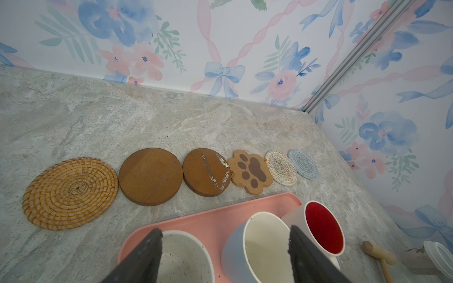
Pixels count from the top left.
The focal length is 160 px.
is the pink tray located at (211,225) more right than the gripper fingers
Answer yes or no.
No.
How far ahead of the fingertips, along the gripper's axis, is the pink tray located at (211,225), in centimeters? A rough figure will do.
About 13 cm.
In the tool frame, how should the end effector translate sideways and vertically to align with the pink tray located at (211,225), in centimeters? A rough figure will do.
2 cm to the left; 16 cm down.
